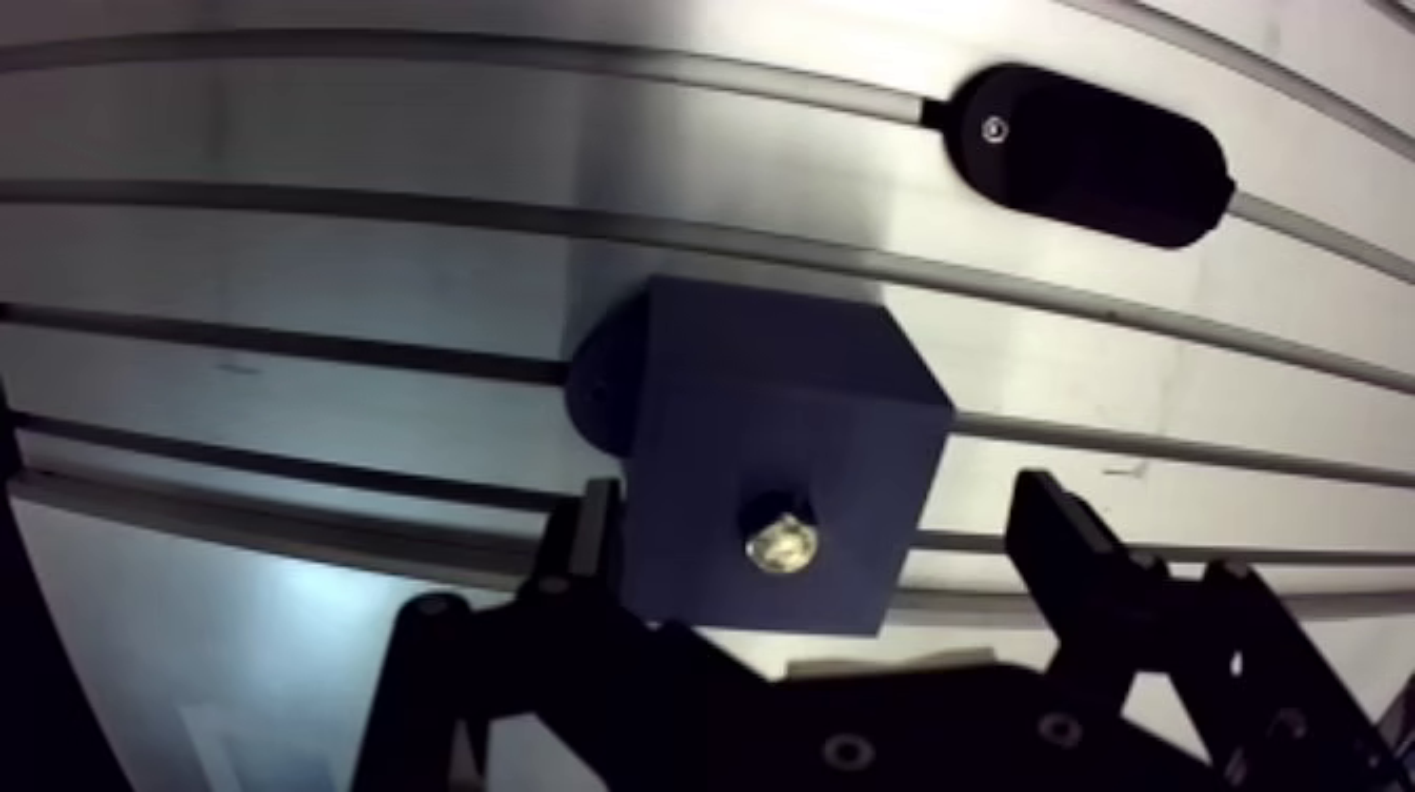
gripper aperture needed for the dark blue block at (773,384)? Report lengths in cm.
Around 7.6 cm, I'd say.
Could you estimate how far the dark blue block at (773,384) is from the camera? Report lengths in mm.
That's 183 mm.
